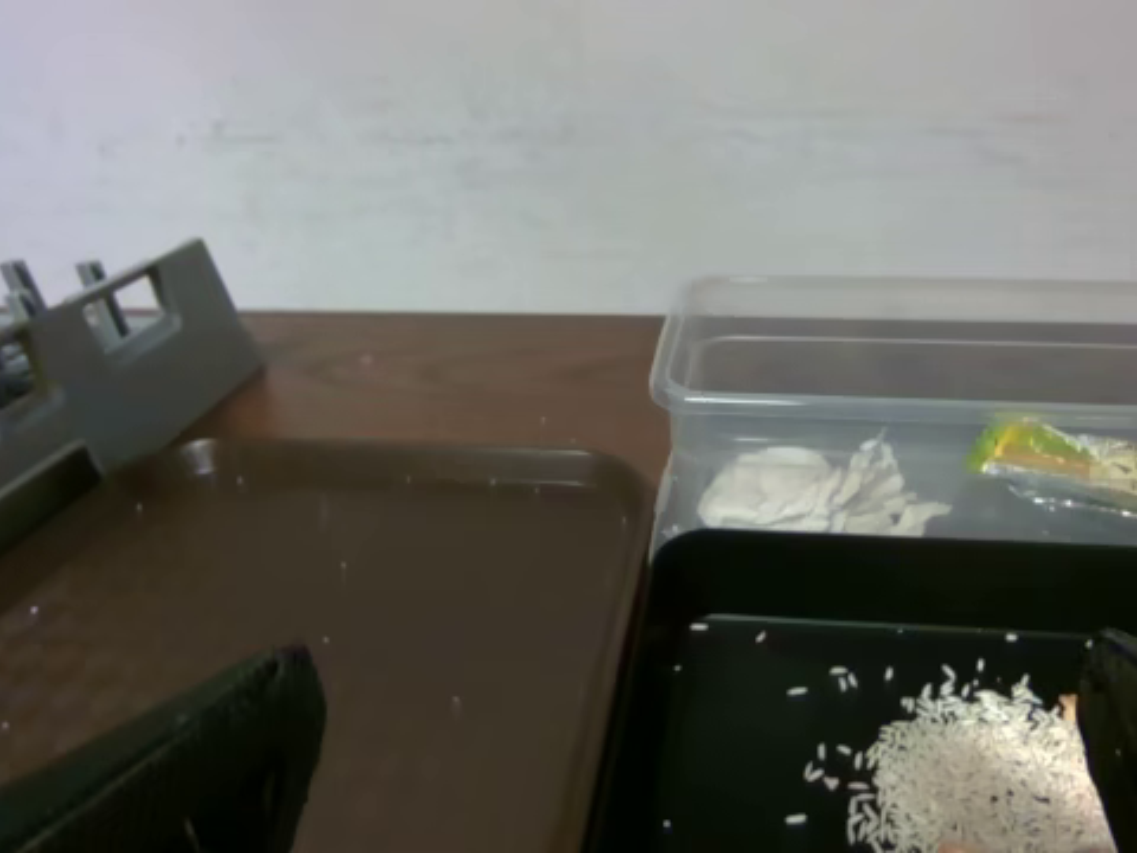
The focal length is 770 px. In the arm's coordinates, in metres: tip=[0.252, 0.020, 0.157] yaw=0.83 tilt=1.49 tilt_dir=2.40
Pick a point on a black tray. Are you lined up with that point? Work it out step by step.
Black tray: at (868, 605)
Going straight down, the gripper lands: below the picture
Error right in the picture ~ 0.070 m
Error up in the picture ~ 0.179 m
Picture right, in the arm's axes = (cos(yaw), sin(yaw)) = (cos(0.83), sin(0.83)) = (0.675, 0.738)
Picture up, in the arm's axes = (-sin(yaw), cos(yaw)) = (-0.738, 0.675)
Move = error right * picture right + error up * picture up = 0.070 * (0.675, 0.738) + 0.179 * (-0.738, 0.675) = (-0.085, 0.172) m
Target = tip + move = (0.252, 0.020) + (-0.085, 0.172) = (0.167, 0.192) m
Length of the move = sqrt((-0.085)**2 + 0.172**2) = 0.192 m
Lined up (within 0.02 m)? 0.192 >= 0.02, so no
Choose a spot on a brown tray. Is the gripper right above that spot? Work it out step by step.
Brown tray: at (441, 560)
Going straight down, the gripper lands: below the picture
Error right in the picture ~ -0.123 m
Error up in the picture ~ 0.221 m
Picture right, in the arm's axes = (cos(yaw), sin(yaw)) = (cos(0.83), sin(0.83)) = (0.675, 0.738)
Picture up, in the arm's axes = (-sin(yaw), cos(yaw)) = (-0.738, 0.675)
Move = error right * picture right + error up * picture up = -0.123 * (0.675, 0.738) + 0.221 * (-0.738, 0.675) = (-0.246, 0.058) m
Target = tip + move = (0.252, 0.020) + (-0.246, 0.058) = (0.006, 0.078) m
Length of the move = sqrt((-0.246)**2 + 0.058**2) = 0.253 m
Lined up (within 0.02 m)? 0.253 >= 0.02, so no
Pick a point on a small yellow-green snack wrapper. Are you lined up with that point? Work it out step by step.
Small yellow-green snack wrapper: at (1121, 472)
Going straight down, the gripper lands: below the picture
Error right in the picture ~ 0.191 m
Error up in the picture ~ 0.224 m
Picture right, in the arm's axes = (cos(yaw), sin(yaw)) = (cos(0.83), sin(0.83)) = (0.675, 0.738)
Picture up, in the arm's axes = (-sin(yaw), cos(yaw)) = (-0.738, 0.675)
Move = error right * picture right + error up * picture up = 0.191 * (0.675, 0.738) + 0.224 * (-0.738, 0.675) = (-0.036, 0.292) m
Target = tip + move = (0.252, 0.020) + (-0.036, 0.292) = (0.216, 0.312) m
Length of the move = sqrt((-0.036)**2 + 0.292**2) = 0.294 m
Lined up (within 0.02 m)? 0.294 >= 0.02, so no
